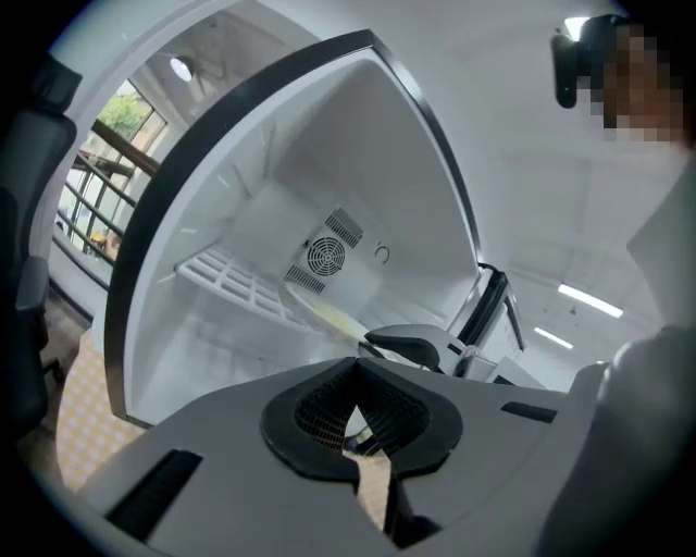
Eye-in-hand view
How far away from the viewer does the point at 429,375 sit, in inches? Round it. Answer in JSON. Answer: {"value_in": 3}
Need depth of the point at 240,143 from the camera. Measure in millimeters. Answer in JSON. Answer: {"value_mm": 67}
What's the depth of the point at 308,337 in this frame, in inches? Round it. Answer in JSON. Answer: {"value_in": 15}
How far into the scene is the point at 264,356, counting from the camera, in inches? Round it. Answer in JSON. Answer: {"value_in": 12}
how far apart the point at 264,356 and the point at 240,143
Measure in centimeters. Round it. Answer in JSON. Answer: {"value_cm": 36}
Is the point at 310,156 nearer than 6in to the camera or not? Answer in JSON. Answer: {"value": false}
